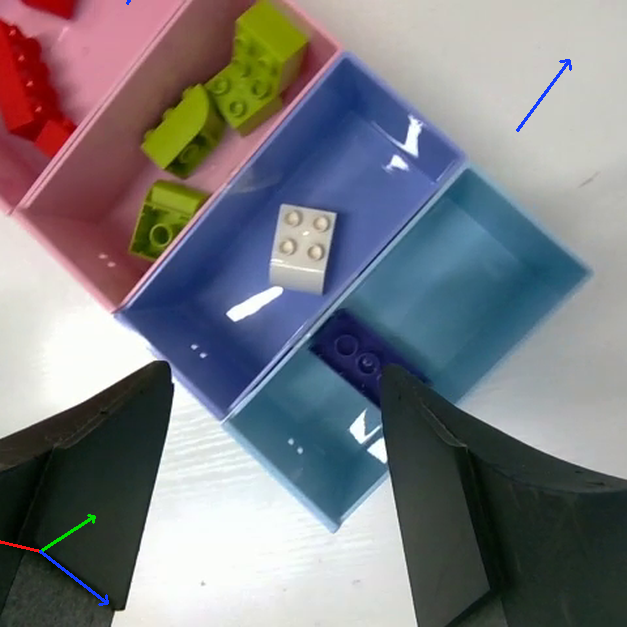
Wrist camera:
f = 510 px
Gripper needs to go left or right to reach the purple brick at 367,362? right
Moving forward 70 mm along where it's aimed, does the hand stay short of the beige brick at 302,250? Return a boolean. true
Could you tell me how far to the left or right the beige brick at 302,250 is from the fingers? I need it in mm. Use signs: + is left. -10
